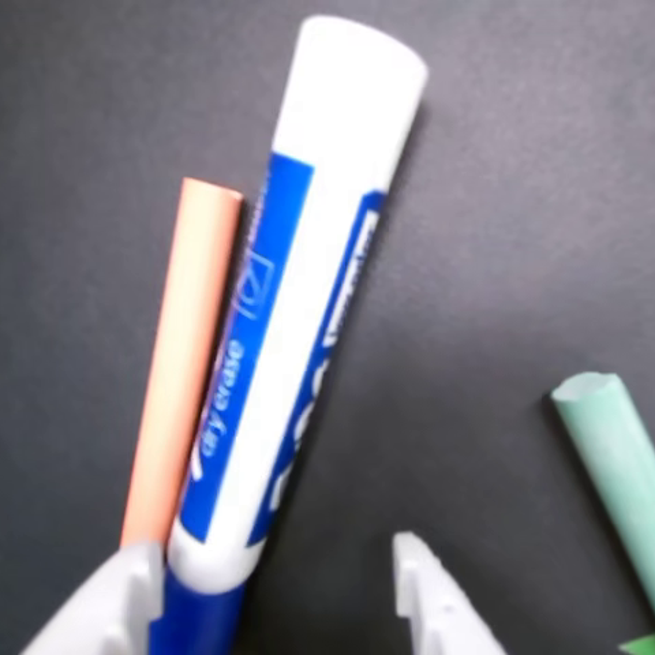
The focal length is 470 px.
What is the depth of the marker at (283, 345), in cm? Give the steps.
Real span ≈ 1.6 cm
Edge pixels: (226, 331), (329, 357)
Span in pixels = sqrt((329 - 226)^2 + (357 - 331)^2) = 106 px
Depth = focal length * real span / span in pixels = 470 * 1.6 / 106 = 7.1 cm
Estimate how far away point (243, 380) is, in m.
0.07
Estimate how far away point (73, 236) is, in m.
0.09
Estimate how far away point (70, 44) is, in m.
0.09
